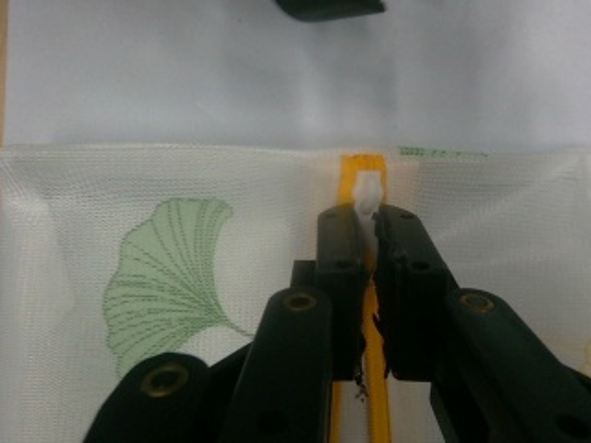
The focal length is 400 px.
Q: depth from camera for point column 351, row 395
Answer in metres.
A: 0.091
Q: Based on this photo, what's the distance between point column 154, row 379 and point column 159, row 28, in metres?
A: 0.110
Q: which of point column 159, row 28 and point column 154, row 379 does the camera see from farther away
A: point column 159, row 28
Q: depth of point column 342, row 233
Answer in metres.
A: 0.085
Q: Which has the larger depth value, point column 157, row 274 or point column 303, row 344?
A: point column 157, row 274
